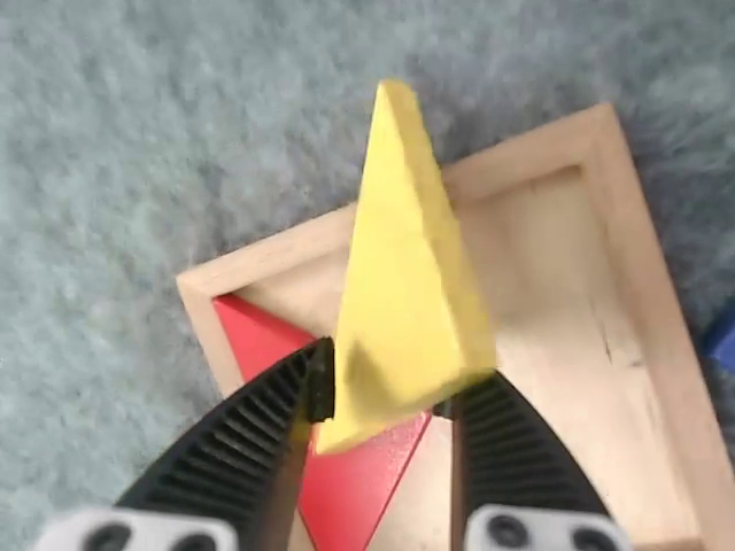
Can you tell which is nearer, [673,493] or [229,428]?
[229,428]

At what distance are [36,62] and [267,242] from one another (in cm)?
10.8

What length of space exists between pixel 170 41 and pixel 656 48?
0.424 feet

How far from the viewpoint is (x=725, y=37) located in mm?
110

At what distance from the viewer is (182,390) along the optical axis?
17.9 centimetres

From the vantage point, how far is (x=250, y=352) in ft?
0.500

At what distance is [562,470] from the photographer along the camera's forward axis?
0.279 ft

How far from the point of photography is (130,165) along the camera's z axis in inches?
6.65

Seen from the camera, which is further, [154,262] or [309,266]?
[154,262]

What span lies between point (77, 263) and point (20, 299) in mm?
35

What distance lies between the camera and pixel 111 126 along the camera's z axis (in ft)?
0.553

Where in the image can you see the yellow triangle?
[402, 299]

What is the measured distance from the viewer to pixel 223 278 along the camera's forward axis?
15.1cm

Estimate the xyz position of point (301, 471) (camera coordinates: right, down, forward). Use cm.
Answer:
(-1.2, 4.0, 10.4)

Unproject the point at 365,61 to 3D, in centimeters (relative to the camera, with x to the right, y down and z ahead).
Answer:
(0.1, -5.4, 13.7)

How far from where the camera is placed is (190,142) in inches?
6.28

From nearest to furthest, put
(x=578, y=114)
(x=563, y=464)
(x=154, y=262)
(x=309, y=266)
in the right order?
(x=563, y=464)
(x=578, y=114)
(x=309, y=266)
(x=154, y=262)

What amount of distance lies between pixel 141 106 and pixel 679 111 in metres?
0.147
